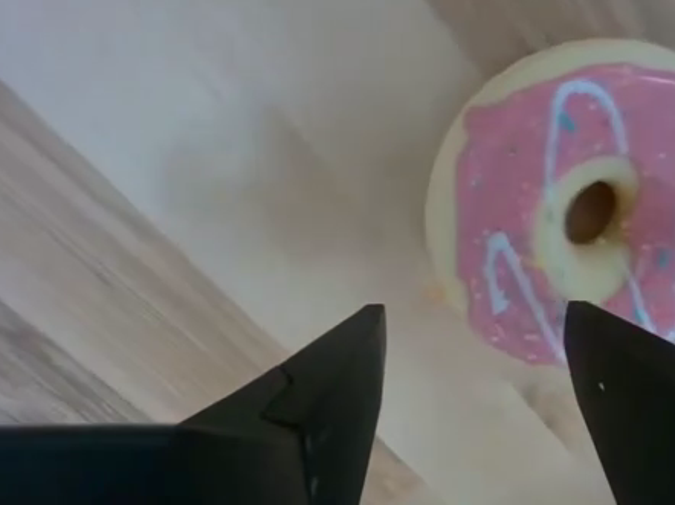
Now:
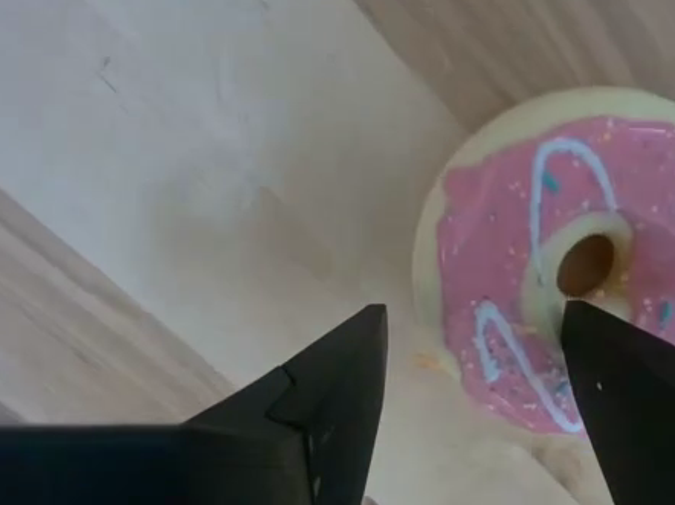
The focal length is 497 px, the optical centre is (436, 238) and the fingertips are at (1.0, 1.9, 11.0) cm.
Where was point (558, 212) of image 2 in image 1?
[571, 153]
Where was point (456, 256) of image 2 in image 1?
[473, 187]
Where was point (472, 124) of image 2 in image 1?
[489, 71]
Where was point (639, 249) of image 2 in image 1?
[642, 196]
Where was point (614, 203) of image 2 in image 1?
[624, 148]
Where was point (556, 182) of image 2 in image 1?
[572, 123]
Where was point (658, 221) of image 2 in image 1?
[664, 169]
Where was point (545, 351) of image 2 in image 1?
[551, 284]
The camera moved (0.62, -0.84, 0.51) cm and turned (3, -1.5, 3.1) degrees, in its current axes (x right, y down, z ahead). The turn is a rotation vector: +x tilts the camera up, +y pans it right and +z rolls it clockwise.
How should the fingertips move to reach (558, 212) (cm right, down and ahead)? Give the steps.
Same point in image 1: (571, 153)
Lens distortion: small
Without the rotation = (571, 153) rotated by (-3, 1.5, -3.1) degrees = (580, 172)
Disparity in y = 172 - 212 = -40 px
Pixels from centre = 172 - 238 = -66 px
Depth = (focal length * move down - pixels from centre * move ahead) / disparity = (497 * (-0.84) - (-66) * 0.51) / (-40) = (-417.48 - (-33.66)) / (-40) = -383.82 / (-40) = 9.6 cm
Right of the camera = (x - centre x) * depth / focal length = (558 - 436) * 9.6 / 497 = 2.4 cm
Down from the camera = (y - centre y) * depth / focal length = (212 - 238) * 9.6 / 497 = -0.5 cm
Offset = (right, down, depth) - fingertips = (2.4, -0.5, 9.6) - (1.0, 1.9, 11.0) = (1.4, -2.4, -1.4) cm
Would the fingertips close on that exact spot? no
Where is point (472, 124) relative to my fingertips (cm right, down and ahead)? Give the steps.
Same point in image 1: (489, 71)
Lens distortion: small
Without the rotation = (489, 71) rotated by (-3, 1.5, -3.1) degrees = (493, 96)
Disparity in y = 96 - 124 = -28 px
Pixels from centre = 96 - 238 = -142 px
Depth = (focal length * move down - pixels from centre * move ahead) / disparity = (497 * (-0.84) - (-142) * 0.51) / (-28) = (-417.48 - (-72.42)) / (-28) = -345.06 / (-28) = 12.3 cm
Right of the camera = (x - centre x) * depth / focal length = (472 - 436) * 12.3 / 497 = 0.9 cm
Down from the camera = (y - centre y) * depth / focal length = (124 - 238) * 12.3 / 497 = -2.8 cm
Offset = (right, down, depth) - fingertips = (0.9, -2.8, 12.3) - (1.0, 1.9, 11.0) = (-0.1, -4.7, 1.3) cm
Would the fingertips close on that exact spot? no
